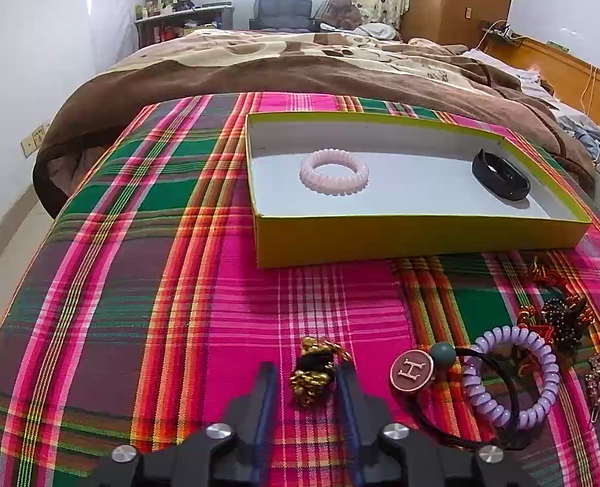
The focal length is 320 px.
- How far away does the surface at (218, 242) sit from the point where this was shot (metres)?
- around 0.179 m
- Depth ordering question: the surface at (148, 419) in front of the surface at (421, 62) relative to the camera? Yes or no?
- yes
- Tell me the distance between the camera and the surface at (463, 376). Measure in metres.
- around 0.121 m
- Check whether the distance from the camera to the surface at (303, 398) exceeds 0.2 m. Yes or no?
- no
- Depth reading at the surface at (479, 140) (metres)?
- around 0.292 m
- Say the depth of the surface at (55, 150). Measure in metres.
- around 0.590 m
